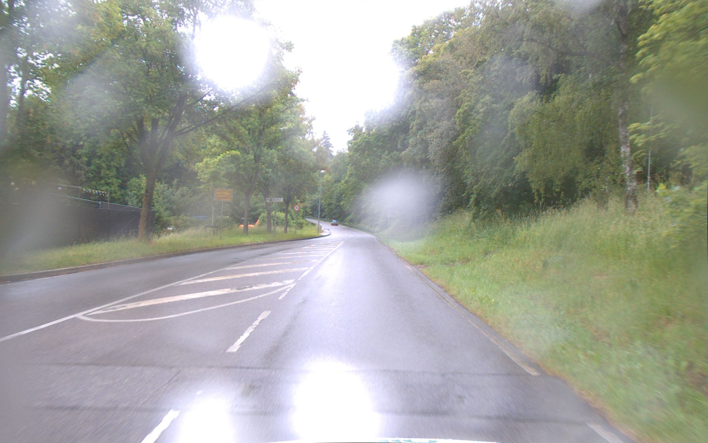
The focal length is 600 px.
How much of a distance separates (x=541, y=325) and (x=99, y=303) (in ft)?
24.1

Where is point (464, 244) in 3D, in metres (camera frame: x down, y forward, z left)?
(1.17, 27.22, -4.79)

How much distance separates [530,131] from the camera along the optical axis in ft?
66.1

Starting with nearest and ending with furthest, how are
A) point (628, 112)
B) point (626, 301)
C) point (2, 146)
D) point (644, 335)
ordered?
1. point (644, 335)
2. point (626, 301)
3. point (2, 146)
4. point (628, 112)

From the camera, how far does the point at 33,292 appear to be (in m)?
11.6

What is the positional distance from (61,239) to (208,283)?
16761 mm

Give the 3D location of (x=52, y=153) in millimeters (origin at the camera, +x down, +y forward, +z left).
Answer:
(-1559, 15218, 7858)

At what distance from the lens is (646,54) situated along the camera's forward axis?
9.20m

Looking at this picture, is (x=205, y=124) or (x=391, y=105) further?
(x=391, y=105)

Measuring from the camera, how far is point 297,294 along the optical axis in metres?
11.9

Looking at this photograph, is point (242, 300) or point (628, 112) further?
point (628, 112)

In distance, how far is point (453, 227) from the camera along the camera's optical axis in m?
35.6

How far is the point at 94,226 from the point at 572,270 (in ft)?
83.5

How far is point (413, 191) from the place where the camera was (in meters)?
71.0

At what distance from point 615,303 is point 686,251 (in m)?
1.57

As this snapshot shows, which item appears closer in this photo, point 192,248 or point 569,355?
point 569,355

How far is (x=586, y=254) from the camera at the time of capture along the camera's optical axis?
47.1 ft

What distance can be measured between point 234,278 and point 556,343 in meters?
9.27

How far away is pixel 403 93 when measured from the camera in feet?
172

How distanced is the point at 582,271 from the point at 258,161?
3540cm

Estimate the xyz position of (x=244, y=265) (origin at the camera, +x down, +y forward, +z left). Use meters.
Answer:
(1.44, 18.73, 3.62)

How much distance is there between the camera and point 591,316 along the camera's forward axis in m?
9.65

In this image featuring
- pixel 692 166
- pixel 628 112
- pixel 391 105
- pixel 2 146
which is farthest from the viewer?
pixel 391 105
